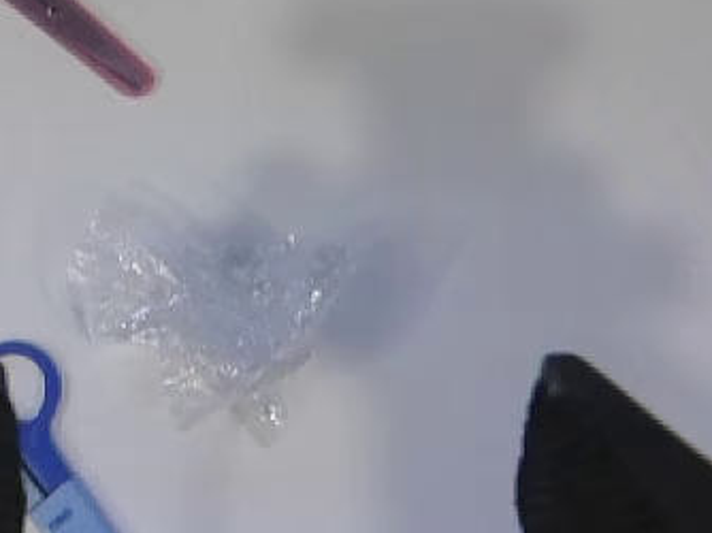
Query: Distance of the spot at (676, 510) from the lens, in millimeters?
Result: It's 90 millimeters away.
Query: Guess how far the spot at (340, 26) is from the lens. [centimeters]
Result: Its depth is about 38.0 centimeters.
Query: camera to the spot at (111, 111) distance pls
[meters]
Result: Close to 0.377 meters.
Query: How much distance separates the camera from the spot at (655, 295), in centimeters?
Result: The spot at (655, 295) sits about 35.3 centimeters away.
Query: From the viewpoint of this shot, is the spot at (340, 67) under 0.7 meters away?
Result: Yes.
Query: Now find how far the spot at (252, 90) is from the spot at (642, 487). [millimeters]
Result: Somewhere around 302 millimeters.
